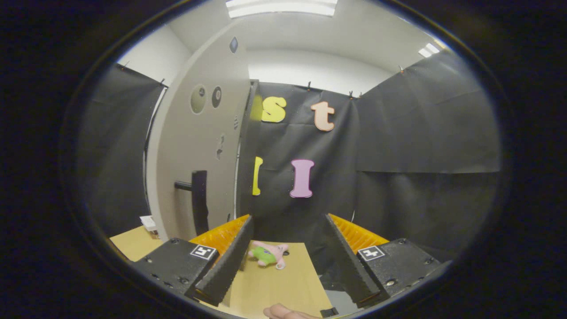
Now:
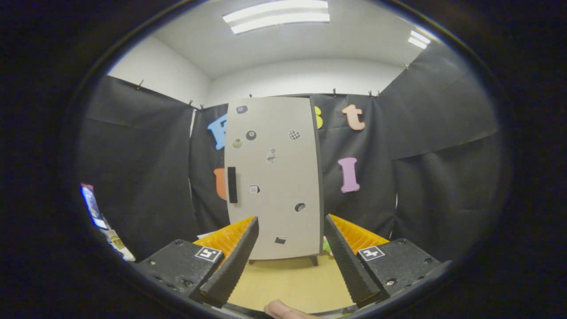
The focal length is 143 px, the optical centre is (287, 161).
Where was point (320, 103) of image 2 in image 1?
[289, 95]
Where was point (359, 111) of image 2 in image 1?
[331, 111]
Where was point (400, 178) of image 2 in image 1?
[362, 193]
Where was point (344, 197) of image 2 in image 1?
[291, 203]
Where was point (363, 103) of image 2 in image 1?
[339, 102]
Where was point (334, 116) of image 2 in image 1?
[300, 111]
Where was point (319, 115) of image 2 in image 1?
[282, 107]
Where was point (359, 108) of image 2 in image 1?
[332, 107]
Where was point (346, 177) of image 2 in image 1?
[298, 180]
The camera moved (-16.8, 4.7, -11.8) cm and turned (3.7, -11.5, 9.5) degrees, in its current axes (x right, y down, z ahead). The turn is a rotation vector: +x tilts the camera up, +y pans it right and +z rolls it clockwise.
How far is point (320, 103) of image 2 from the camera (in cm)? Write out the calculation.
In image 1: (289, 95)
Lens distortion: too large to triangulate
Depth ≈ 115.4 cm
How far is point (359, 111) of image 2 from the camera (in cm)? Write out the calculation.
In image 1: (331, 111)
Lens distortion: too large to triangulate
Depth ≈ 105.4 cm
